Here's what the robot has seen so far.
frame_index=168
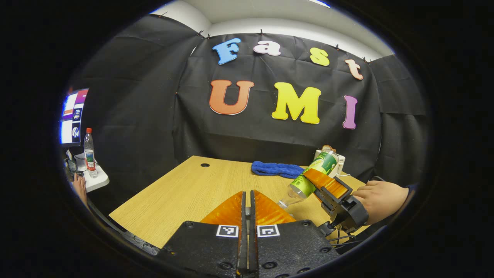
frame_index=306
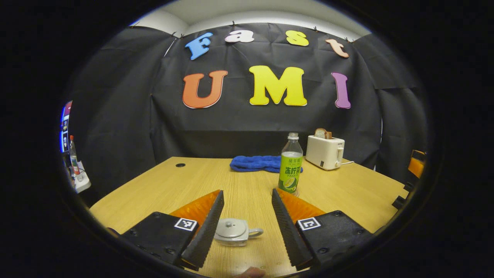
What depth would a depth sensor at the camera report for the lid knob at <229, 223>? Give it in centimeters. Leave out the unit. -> 14.5
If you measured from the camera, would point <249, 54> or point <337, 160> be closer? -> point <337, 160>
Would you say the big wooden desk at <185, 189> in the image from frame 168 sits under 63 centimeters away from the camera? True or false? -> True.
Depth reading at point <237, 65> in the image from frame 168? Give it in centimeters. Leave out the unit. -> 77.6
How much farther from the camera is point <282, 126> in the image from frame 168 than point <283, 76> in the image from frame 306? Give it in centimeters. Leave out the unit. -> 13.6
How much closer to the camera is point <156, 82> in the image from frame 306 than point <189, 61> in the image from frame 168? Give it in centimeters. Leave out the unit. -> 11.6
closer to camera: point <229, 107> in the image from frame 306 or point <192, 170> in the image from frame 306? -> point <192, 170> in the image from frame 306
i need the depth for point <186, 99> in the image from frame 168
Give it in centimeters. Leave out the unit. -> 76.0
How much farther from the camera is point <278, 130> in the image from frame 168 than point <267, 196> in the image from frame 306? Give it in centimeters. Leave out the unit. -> 43.6
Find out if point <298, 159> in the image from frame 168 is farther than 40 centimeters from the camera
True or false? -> True.
